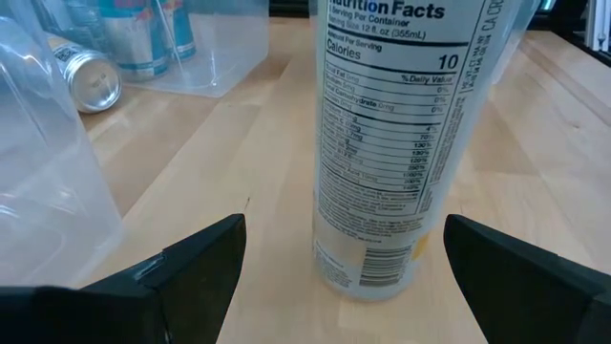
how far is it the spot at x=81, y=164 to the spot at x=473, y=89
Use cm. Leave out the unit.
16.8
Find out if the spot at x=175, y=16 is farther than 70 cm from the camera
No
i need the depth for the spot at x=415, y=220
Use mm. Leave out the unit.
118
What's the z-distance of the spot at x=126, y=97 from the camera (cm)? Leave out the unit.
33.1
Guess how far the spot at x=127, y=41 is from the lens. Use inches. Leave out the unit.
12.4
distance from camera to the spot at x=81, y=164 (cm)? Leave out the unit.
14.7
